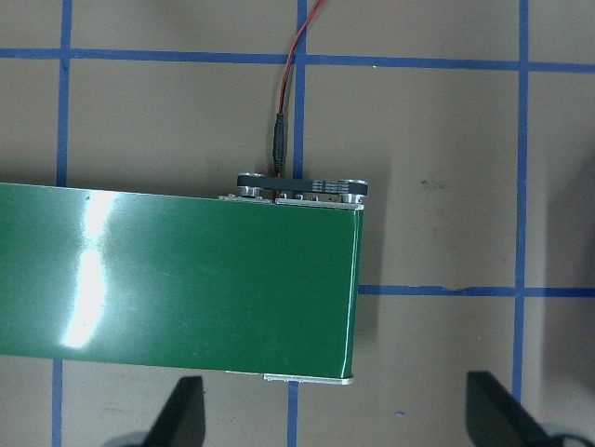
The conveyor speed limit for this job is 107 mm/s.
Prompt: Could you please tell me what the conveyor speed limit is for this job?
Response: The conveyor speed limit for this job is 107 mm/s.

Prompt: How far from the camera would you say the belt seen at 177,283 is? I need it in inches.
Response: 15.1 inches

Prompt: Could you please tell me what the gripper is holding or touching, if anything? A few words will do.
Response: Nothing that can be seen

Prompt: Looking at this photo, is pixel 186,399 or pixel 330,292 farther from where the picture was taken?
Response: Pixel 330,292

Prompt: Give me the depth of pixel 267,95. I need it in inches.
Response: 17.6 inches

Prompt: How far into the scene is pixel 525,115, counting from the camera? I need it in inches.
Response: 18.0 inches

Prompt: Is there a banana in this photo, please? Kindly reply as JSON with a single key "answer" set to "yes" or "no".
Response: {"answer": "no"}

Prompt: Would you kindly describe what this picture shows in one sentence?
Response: A view from above shows a green conveyor belt with a small black drive belt and a thin wire at its end, on a grey-beige surface marked with a grid of blue lines, with dark, blurry gripper parts at the bottom edge.

